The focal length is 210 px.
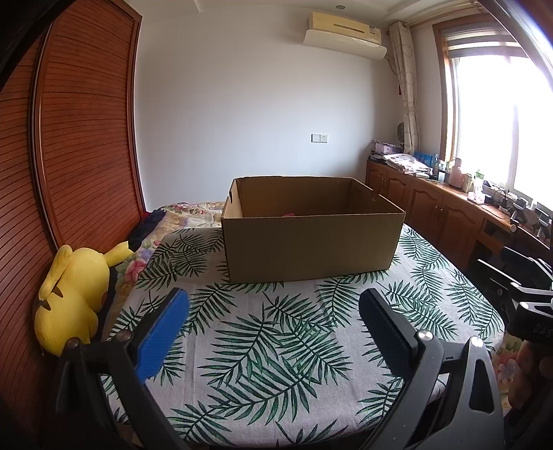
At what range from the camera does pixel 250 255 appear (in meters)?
0.32

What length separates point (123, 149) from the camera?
2.903 feet

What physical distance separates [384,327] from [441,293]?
0.35 meters

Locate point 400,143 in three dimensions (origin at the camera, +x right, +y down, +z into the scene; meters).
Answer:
(1.438, -0.988, 1.985)

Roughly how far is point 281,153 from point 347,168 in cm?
76.1

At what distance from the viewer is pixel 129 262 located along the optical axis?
663mm

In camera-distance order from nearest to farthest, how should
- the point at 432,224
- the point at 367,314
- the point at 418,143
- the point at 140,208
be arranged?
the point at 367,314 → the point at 140,208 → the point at 432,224 → the point at 418,143

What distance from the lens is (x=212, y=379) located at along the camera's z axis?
0.634 feet

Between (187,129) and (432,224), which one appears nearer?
(432,224)

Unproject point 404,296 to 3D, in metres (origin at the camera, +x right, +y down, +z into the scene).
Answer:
(0.226, 0.116, 0.310)

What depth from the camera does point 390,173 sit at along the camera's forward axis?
1.78 meters

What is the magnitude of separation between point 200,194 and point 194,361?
2135 millimetres

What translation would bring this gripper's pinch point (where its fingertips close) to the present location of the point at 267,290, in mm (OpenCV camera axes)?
(-12, 64, 207)

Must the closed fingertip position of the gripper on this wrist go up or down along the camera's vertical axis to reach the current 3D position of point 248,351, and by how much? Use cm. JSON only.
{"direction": "down", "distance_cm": 11.8}

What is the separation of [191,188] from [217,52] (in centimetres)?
147.6

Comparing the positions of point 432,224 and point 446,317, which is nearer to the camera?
point 446,317

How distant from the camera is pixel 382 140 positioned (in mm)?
2072

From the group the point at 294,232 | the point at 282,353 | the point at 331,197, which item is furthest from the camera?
the point at 331,197

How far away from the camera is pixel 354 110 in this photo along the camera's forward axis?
6.243ft

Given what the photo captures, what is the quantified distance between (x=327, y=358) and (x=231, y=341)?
0.412 ft

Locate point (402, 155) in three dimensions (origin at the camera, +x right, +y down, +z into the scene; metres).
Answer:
(1.239, -0.715, 1.702)

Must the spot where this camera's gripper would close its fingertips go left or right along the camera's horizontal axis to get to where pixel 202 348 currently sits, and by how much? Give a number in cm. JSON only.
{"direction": "left", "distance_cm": 9.4}

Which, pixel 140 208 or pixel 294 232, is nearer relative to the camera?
pixel 294 232

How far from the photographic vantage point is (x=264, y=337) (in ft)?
0.84

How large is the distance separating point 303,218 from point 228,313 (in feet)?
0.58

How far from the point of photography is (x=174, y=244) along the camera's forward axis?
460 millimetres

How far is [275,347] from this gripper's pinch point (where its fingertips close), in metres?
0.16
